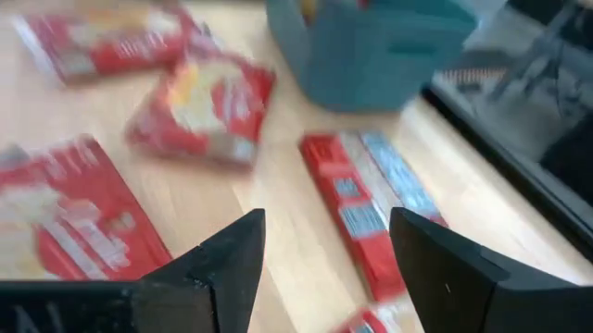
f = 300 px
Q1. From the popcorn bag at (x=198, y=119), is the gripper toward the right or left edge of the image?
A1. right

Q2. Is the red packet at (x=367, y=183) left or right of the fingertips from this viewpoint?
A2. right

Q3. Tell me whether the popcorn bag at (x=198, y=119) needs to go down or up in the image to reach the red packet.
A3. down

